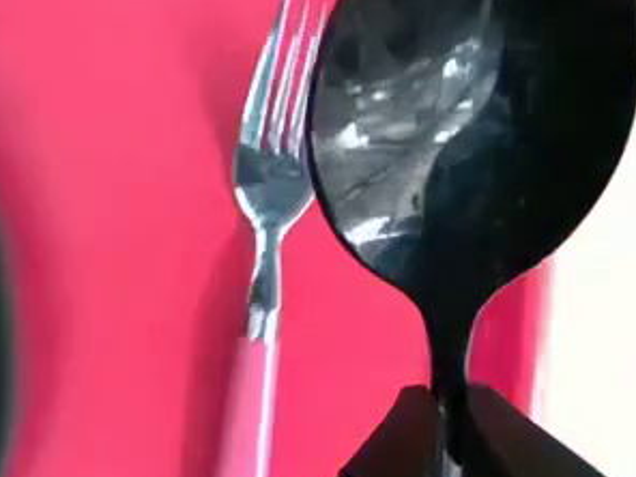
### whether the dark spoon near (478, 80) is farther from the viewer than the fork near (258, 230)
nope

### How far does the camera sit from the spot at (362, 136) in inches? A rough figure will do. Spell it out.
four inches

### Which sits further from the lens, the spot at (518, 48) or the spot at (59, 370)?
the spot at (59, 370)

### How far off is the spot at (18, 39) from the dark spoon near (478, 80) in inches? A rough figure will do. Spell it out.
six inches

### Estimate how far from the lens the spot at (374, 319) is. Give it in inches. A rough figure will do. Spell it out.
nine inches

